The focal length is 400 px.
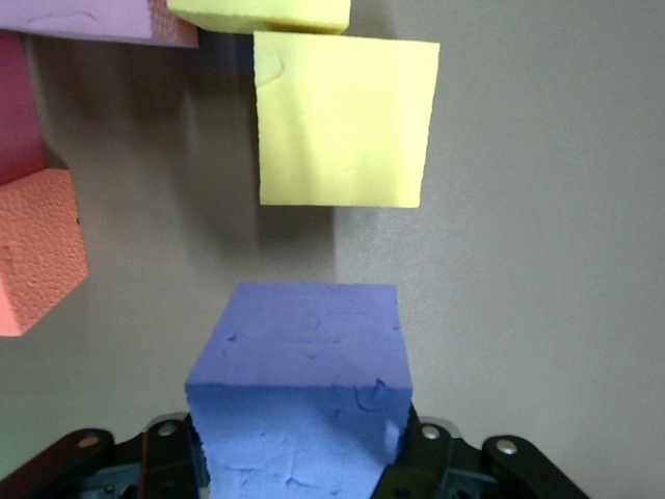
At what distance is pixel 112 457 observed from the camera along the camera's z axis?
0.347 ft

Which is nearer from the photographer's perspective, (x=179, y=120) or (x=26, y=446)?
(x=179, y=120)

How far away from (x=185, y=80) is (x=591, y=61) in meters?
0.20

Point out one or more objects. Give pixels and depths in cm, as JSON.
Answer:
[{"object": "purple block", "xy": [301, 394], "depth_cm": 10.4}, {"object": "orange block", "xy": [35, 250], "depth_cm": 17.7}, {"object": "yellow block", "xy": [343, 120], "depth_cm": 14.2}]

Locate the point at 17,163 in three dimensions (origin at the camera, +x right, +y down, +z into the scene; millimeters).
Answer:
(-141, -40, 176)

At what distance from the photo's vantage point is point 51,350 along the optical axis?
0.24 meters

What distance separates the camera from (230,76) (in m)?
0.19

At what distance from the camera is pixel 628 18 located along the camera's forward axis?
189mm

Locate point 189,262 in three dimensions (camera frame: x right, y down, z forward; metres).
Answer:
(-0.081, 0.005, 0.223)

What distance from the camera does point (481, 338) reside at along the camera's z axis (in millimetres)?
260

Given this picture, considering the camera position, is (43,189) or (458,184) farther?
(458,184)

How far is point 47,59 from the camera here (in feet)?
0.58

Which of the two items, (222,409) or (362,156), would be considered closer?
(222,409)

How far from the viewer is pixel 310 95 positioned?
138 millimetres

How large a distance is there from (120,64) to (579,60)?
0.22m

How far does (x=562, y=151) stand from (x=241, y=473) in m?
0.21

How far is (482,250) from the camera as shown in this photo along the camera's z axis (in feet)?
0.77

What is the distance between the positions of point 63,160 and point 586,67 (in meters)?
0.26
